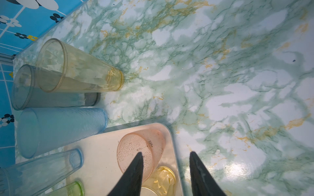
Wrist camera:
left or right of the jaws: the pink tumbler at (136, 144)
left
Give me the range from the camera to the pink tumbler at (136, 144). Answer in cm. Say it as you would aloud.
eighteen centimetres
